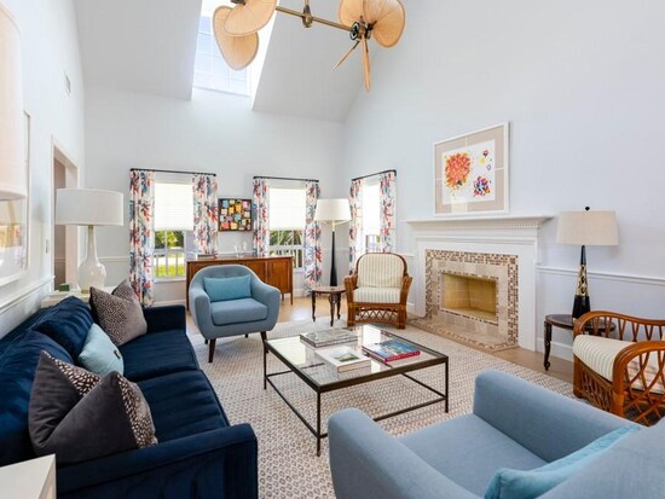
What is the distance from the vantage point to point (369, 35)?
2.57 metres

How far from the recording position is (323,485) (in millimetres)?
1834

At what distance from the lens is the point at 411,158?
5.46 meters

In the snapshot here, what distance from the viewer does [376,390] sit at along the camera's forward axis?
2.81 meters

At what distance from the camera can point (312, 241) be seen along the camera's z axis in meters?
6.84

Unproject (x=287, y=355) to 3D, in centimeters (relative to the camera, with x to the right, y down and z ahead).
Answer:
(-31, 73, 251)

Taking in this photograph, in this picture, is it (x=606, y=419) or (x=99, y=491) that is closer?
(x=99, y=491)

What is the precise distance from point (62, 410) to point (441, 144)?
15.7 ft

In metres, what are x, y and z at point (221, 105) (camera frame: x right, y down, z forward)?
(-1.87, -2.43, 6.22)

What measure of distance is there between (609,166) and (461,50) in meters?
2.38

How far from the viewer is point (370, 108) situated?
6.37 meters

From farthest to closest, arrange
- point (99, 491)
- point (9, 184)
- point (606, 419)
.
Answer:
point (606, 419) → point (99, 491) → point (9, 184)

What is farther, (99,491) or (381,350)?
(381,350)

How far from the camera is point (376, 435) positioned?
116cm

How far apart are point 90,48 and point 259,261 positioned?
3.74 meters

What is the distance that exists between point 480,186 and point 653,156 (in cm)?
164

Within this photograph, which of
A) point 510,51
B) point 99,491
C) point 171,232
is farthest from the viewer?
point 171,232

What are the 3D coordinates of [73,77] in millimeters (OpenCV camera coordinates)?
(-3155, -2086, 4463)

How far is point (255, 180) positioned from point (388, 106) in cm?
252

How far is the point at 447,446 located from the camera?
1404mm

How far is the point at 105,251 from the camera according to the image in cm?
550

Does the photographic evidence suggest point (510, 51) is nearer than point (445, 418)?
No

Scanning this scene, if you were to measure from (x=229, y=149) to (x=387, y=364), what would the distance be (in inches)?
200
